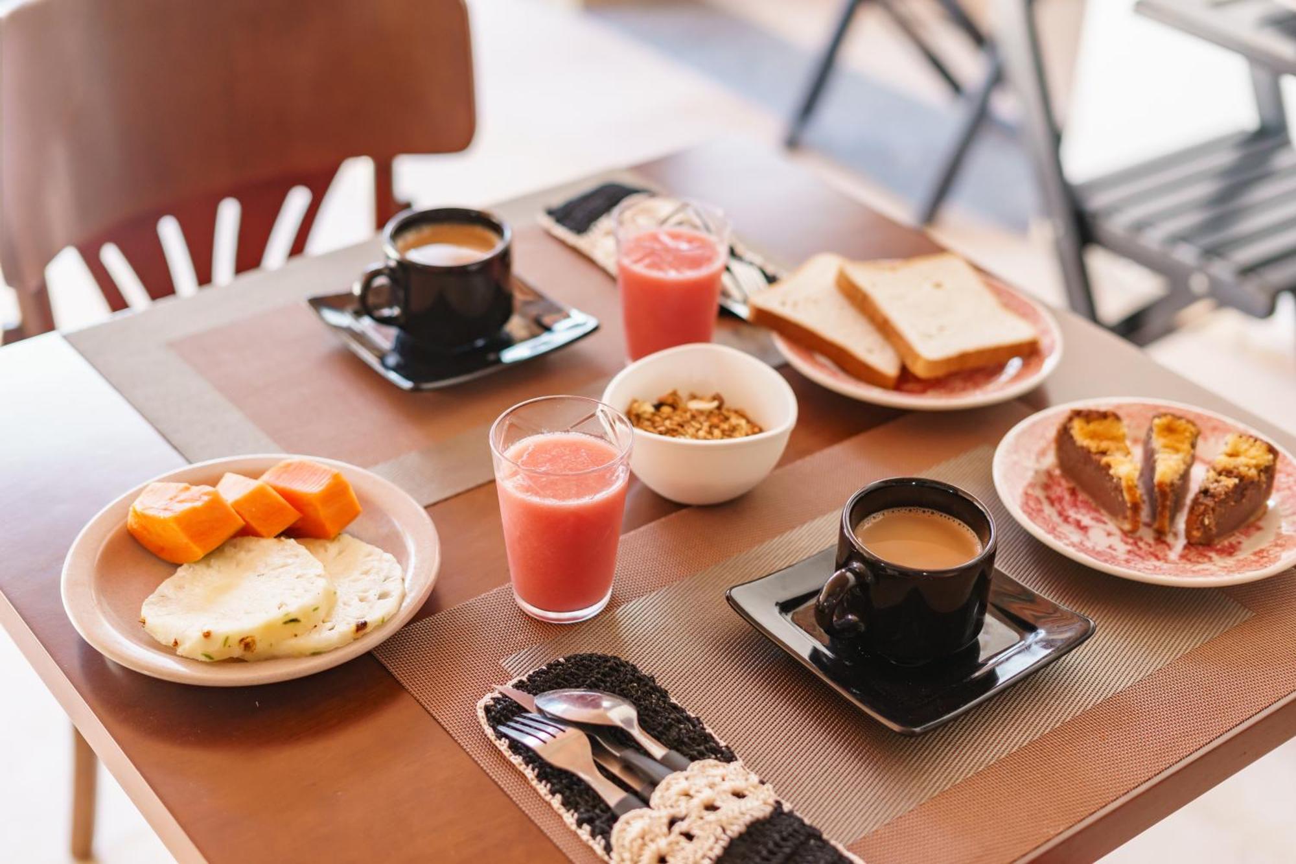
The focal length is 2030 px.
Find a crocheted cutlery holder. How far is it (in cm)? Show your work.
Position in the image: (682, 799)
Opposite edges: (490, 693), (858, 861)
Apparent size = √((858 - 490)² + (861 - 693)²) = 405 px
Physical size ≈ 17.6 cm
Depth = focal length × physical size / apparent size = 2030 × 17.6 / 405 = 88.2 cm
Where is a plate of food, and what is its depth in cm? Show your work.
Position in the image: (249, 571)
Opposite edges: (62, 594), (438, 545)
Apparent size = √((438 - 62)² + (594 - 545)²) = 379 px
Physical size ≈ 18.3 cm
Depth = focal length × physical size / apparent size = 2030 × 18.3 / 379 = 98.0 cm
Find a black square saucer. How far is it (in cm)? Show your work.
Position in the image: (908, 686)
Opposite edges: (729, 603), (1087, 637)
Apparent size = √((1087 - 729)² + (637 - 603)²) = 360 px
Physical size ≈ 17.0 cm
Depth = focal length × physical size / apparent size = 2030 × 17.0 / 360 = 95.9 cm
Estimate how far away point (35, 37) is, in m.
1.262
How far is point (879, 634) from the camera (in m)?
0.950
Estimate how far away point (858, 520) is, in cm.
98.0
